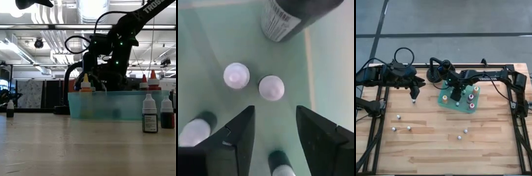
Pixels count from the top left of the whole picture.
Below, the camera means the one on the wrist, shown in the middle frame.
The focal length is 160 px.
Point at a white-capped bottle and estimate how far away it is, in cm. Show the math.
Position in the image: (271, 87)
Endpoints: (258, 88), (284, 88)
Size in pixels = 284 - 258 = 26 px
True size ≈ 1.8 cm
Depth = focal length * true size / size in pixels = 160 * 1.8 / 26 = 11.1 cm
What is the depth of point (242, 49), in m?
0.14
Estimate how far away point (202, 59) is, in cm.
13.7
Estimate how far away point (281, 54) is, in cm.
14.2
